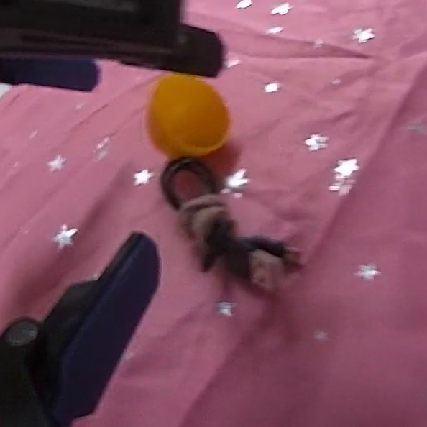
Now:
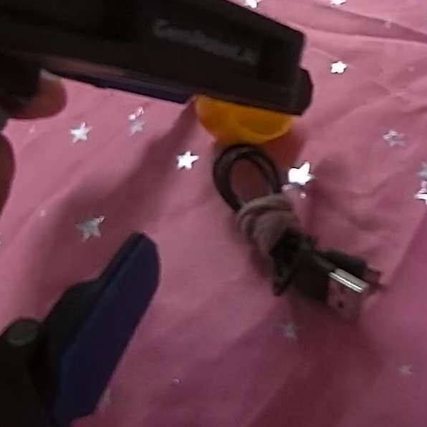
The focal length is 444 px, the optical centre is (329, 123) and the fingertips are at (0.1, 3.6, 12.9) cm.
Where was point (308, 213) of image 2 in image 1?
[241, 210]
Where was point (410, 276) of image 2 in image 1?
[327, 255]
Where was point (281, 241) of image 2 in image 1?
[213, 230]
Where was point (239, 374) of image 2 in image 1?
[182, 346]
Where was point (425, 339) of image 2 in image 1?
[340, 309]
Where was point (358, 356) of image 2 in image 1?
[278, 325]
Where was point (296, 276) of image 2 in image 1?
[227, 260]
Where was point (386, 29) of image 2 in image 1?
[316, 49]
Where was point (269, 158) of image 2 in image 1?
[207, 167]
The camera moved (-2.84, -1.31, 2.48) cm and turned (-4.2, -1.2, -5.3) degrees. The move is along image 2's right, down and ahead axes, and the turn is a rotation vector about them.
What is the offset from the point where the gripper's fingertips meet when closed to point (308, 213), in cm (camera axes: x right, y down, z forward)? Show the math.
In image 1: (241, 210)
Lens distortion: small
Corrected for the turn = (241, 210) rotated by (4.2, 1.2, 5.3) degrees = (245, 168)
Disparity in x = 245 - 308 = -63 px
Pixels from centre = 245 - 329 = -84 px
Depth = (focal length · move right - pixels from centre · move ahead) / disparity = (444 · (-2.84) - (-84) · 2.48) / (-63) = (-1260.96 - (-208.32)) / (-63) = -1052.64 / (-63) = 16.7 cm
Right of the camera = (x - centre x) · depth / focal length = (308 - 329) · 16.7 / 444 = -0.8 cm
Down from the camera = (y - centre y) · depth / focal length = (213 - 123) · 16.7 / 444 = 3.4 cm
From the fingertips = (right, down, depth) - fingertips = (-0.8, 3.4, 16.7) - (0.1, 3.6, 12.9) = (-0.9, -0.2, 3.8) cm
Would the fingertips close on that exact spot? no
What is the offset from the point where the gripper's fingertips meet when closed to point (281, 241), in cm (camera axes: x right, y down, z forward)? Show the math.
In image 1: (213, 230)
Lens distortion: too large to triangulate
Estimated depth ≈ 13.7 cm
Right of the camera = (x - centre x) · depth / focal length = (281 - 329) · 13.7 / 444 = -1.5 cm
Down from the camera = (y - centre y) · depth / focal length = (241 - 123) · 13.7 / 444 = 3.6 cm
From the fingertips = (right, down, depth) - fingertips = (-1.5, 3.6, 13.7) - (0.1, 3.6, 12.9) = (-1.6, 0.0, 0.8) cm
Would the fingertips close on that exact spot? maybe
